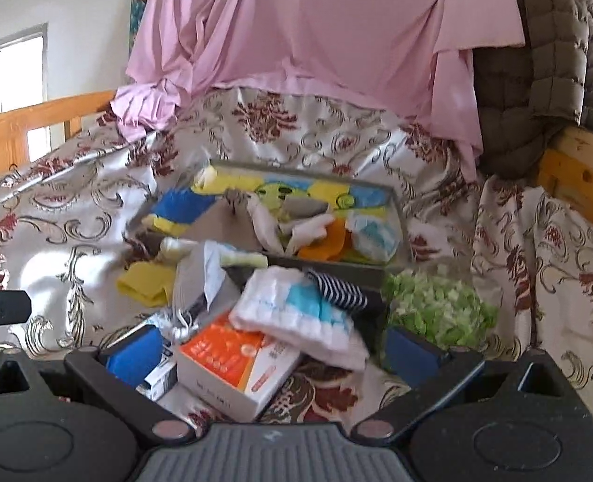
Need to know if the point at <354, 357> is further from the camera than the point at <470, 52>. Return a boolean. false
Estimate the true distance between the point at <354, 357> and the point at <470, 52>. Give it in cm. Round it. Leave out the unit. 81
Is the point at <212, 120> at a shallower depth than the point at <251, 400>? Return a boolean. false
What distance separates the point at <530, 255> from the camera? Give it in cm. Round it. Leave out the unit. 44
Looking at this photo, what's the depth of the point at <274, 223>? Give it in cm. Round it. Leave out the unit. 47
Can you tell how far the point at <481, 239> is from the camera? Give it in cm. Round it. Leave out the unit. 51
